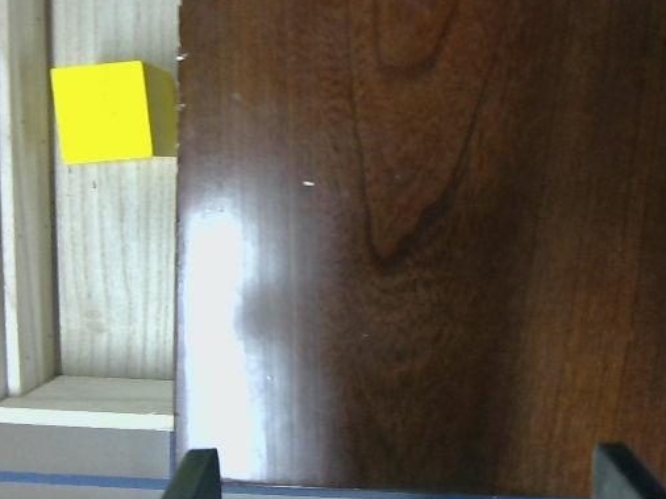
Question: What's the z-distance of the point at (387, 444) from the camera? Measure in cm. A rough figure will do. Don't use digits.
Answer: thirty centimetres

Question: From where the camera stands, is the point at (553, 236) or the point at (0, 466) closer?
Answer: the point at (553, 236)

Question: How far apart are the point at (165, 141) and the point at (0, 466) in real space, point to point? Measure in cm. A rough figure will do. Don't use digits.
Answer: thirty-eight centimetres

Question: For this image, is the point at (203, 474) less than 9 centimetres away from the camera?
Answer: no

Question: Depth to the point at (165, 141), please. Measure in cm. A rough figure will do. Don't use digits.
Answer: thirty-four centimetres

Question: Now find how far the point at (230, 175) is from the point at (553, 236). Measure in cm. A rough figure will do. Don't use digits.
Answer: fifteen centimetres

